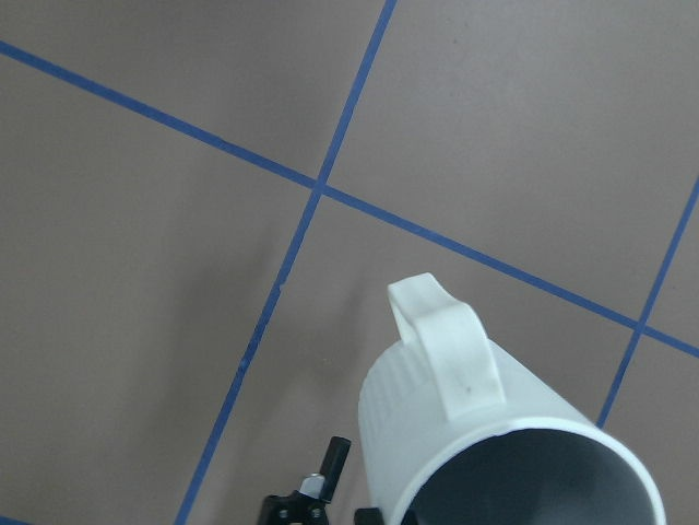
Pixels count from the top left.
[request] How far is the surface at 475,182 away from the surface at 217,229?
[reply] 10.3 inches
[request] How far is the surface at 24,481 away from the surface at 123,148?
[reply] 12.5 inches
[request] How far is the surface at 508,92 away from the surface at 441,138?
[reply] 3.4 inches
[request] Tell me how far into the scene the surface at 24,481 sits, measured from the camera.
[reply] 18.1 inches
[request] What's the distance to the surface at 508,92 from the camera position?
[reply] 20.5 inches
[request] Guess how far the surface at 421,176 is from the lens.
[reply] 20.1 inches
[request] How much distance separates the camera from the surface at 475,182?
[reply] 20.6 inches
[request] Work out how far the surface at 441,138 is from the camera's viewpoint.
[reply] 20.2 inches
